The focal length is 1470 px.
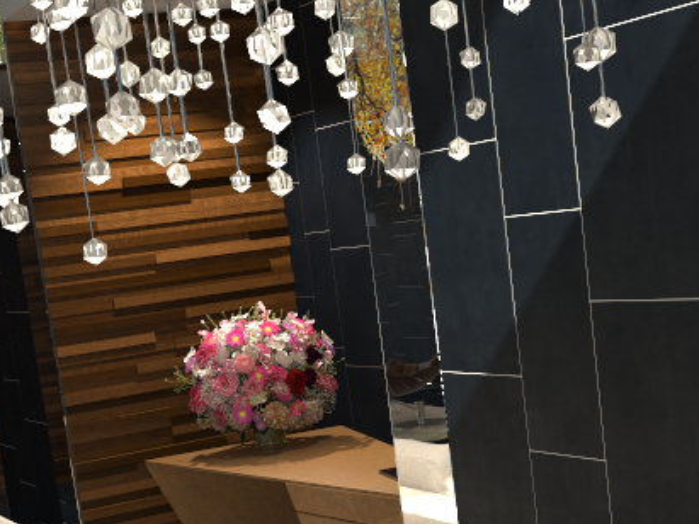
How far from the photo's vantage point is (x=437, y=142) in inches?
146

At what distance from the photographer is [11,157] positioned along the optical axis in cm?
706

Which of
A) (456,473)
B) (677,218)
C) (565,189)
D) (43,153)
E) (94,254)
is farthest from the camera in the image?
(43,153)

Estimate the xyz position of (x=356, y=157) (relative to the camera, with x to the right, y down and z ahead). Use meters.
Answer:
(0.01, -0.19, 2.83)

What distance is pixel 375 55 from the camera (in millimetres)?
3937

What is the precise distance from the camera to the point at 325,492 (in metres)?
5.53

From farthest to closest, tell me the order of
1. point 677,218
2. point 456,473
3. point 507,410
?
point 456,473, point 507,410, point 677,218

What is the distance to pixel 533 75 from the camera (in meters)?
3.34

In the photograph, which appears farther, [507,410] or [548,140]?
[507,410]

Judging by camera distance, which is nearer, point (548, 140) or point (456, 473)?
point (548, 140)

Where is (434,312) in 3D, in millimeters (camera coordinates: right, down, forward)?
(220, 134, 3827)

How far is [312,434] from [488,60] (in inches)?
146

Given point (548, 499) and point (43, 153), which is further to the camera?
point (43, 153)

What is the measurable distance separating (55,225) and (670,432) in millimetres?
4441

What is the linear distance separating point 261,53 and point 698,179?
1.20m

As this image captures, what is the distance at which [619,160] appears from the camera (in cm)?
310

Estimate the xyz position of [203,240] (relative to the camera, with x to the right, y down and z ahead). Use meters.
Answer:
(-0.72, -0.09, 7.29)

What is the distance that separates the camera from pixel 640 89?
9.92 ft

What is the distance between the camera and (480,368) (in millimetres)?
3660

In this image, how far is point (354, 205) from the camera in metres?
6.85

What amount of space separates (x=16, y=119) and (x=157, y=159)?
4897mm

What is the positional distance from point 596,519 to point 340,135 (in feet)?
12.5

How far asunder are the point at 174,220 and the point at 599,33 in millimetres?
5218
